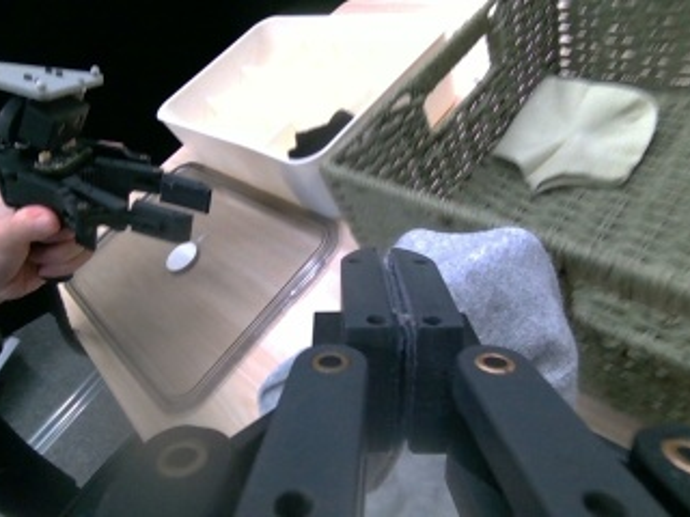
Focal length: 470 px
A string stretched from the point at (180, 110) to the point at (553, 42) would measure 401 mm.
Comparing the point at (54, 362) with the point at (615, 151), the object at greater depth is the point at (54, 362).
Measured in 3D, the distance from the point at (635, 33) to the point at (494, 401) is 394 mm.
